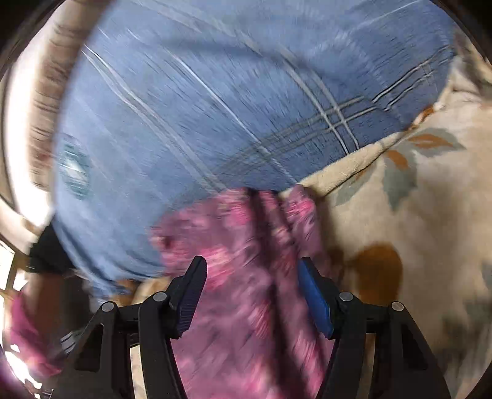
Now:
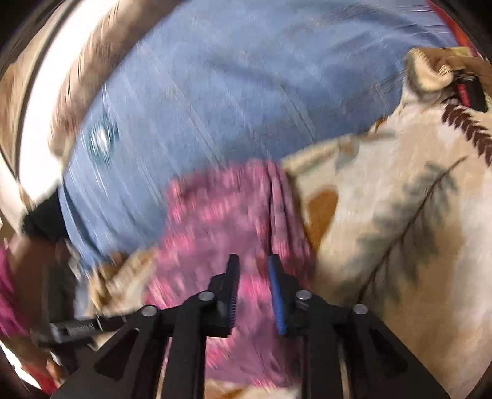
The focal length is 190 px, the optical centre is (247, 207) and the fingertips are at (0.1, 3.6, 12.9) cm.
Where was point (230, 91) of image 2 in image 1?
[209, 86]
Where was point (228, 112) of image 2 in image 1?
[213, 119]
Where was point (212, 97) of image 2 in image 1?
[185, 100]
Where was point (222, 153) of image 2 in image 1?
[220, 178]
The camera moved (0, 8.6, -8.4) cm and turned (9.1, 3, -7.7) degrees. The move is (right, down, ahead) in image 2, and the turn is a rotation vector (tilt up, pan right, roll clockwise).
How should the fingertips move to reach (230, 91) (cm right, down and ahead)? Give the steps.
In image 1: (209, 86)
Lens distortion: too large to triangulate
Estimated depth ≈ 25.9 cm
Right of the camera ≈ -2.7 cm
Down from the camera ≈ -18.4 cm
From the fingertips = (right, down, depth) - fingertips = (-2.7, -18.4, 25.9) - (0.1, 3.6, 12.9) = (-2.8, -22.0, 13.0) cm
Between the fingers? no
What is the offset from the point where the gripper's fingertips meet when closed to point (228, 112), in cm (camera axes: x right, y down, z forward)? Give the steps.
In image 1: (213, 119)
Lens distortion: too large to triangulate
Estimated depth ≈ 27.5 cm
Right of the camera ≈ -3.1 cm
Down from the camera ≈ -15.2 cm
From the fingertips = (right, down, depth) - fingertips = (-3.1, -15.2, 27.5) - (0.1, 3.6, 12.9) = (-3.2, -18.8, 14.6) cm
Between the fingers? no
